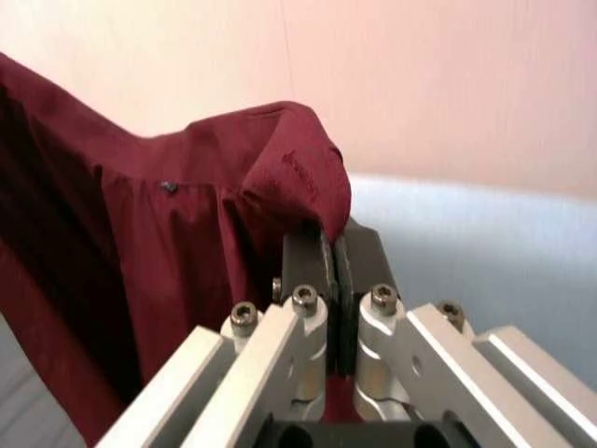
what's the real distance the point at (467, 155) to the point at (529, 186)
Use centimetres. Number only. 9.7
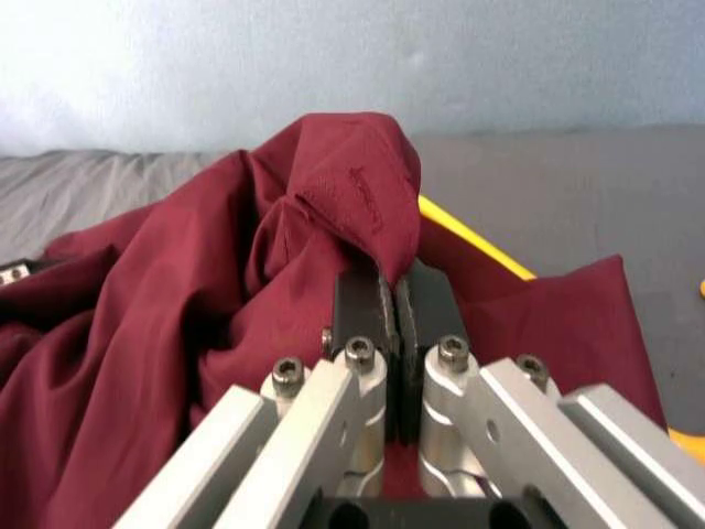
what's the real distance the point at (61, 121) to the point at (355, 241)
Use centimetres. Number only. 82.1
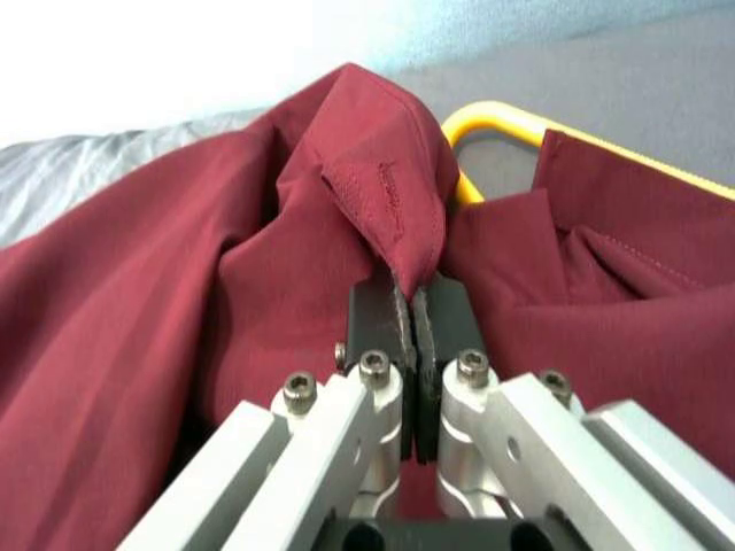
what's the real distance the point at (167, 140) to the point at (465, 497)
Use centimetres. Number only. 48.2
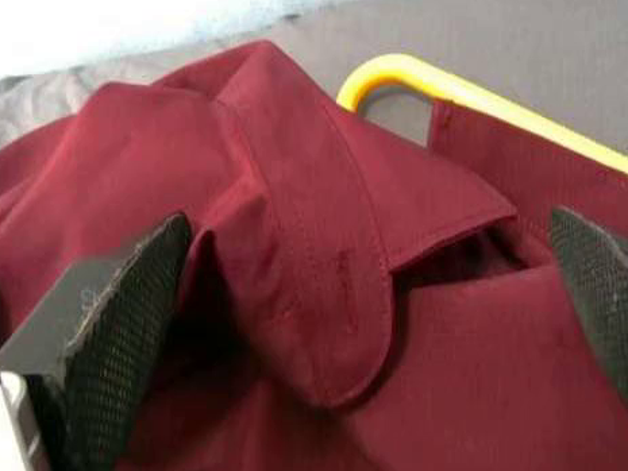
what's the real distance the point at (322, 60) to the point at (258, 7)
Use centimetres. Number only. 11.0
